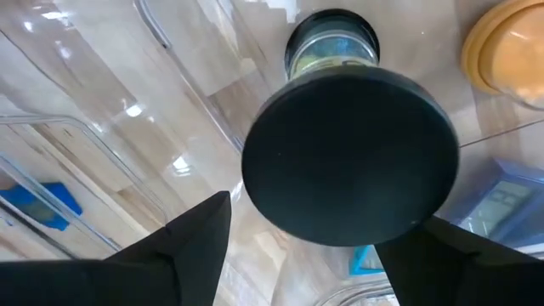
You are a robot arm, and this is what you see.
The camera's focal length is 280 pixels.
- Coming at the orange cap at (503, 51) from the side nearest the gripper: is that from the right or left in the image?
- Left
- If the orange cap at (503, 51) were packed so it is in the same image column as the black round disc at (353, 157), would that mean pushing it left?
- Yes
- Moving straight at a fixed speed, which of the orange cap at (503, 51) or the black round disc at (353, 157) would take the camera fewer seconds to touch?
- The black round disc
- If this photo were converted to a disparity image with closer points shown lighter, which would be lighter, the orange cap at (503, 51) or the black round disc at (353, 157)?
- The black round disc
